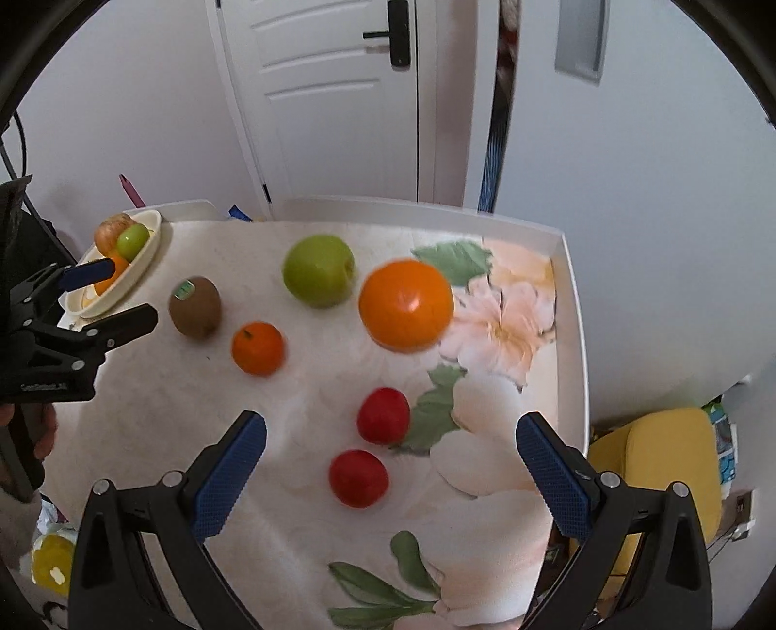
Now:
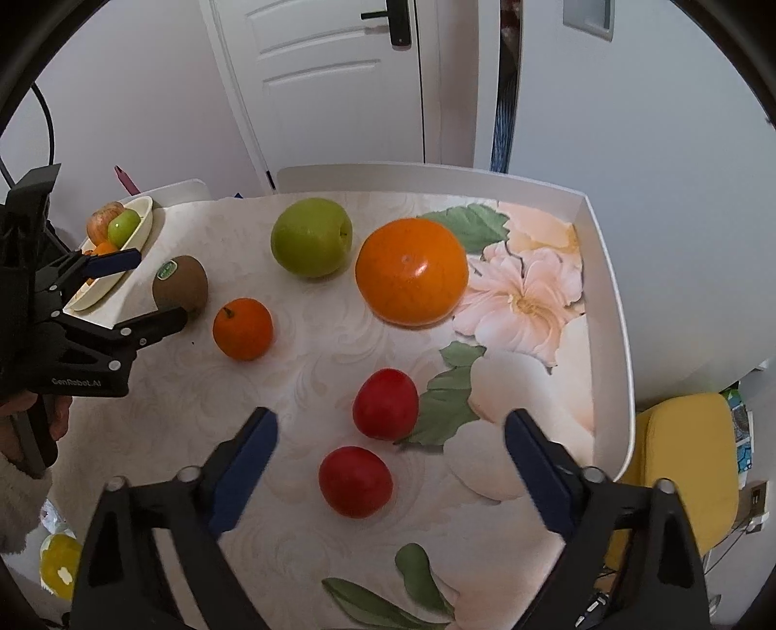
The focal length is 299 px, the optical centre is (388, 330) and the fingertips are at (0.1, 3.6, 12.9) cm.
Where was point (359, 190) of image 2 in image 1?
[359, 223]
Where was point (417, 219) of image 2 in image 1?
[412, 261]
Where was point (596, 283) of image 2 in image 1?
[566, 313]
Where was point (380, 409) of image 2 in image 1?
[379, 419]
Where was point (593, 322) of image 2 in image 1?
[562, 347]
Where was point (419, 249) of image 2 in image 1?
[413, 287]
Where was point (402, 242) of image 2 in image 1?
[398, 280]
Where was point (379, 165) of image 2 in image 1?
[378, 202]
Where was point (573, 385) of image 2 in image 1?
[541, 403]
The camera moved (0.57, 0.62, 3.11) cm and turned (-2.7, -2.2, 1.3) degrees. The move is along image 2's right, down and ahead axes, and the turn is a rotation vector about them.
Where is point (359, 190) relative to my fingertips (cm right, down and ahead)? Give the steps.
Match in image 1: (359, 223)
Lens distortion: too large to triangulate
Estimated depth ≈ 23.6 cm
Right of the camera ≈ -2.5 cm
Down from the camera ≈ -12.0 cm
From the fingertips = (right, down, depth) − fingertips = (-2.5, -12.0, 23.6) − (0.1, 3.6, 12.9) = (-2.6, -15.6, 10.7) cm
Between the fingers? no
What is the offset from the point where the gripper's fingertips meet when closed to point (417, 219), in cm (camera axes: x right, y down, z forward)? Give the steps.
Match in image 1: (412, 261)
Lens distortion: too large to triangulate
Estimated depth ≈ 15.2 cm
Right of the camera ≈ 1.6 cm
Down from the camera ≈ -5.9 cm
From the fingertips = (right, down, depth) − fingertips = (1.6, -5.9, 15.2) − (0.1, 3.6, 12.9) = (1.5, -9.5, 2.3) cm
Between the fingers? no
